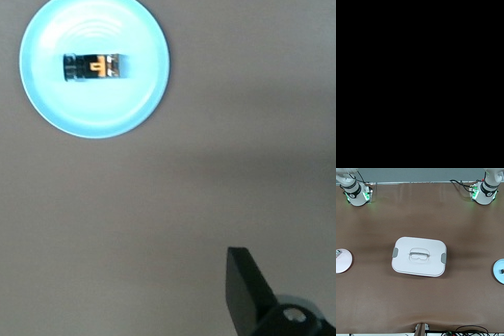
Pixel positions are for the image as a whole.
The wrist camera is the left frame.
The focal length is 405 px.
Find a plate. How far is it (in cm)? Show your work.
Pixel: (45, 97)
Endpoints: (40, 9), (148, 116)
Size in pixels = sqrt((148 - 40)^2 + (116 - 9)^2) = 152 px
Real size: about 18.7 cm
Depth = focal length * real size / size in pixels = 405 * 18.7 / 152 = 49.8 cm
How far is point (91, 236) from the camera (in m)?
0.553
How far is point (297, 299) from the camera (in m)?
0.548
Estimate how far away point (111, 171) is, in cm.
53.6
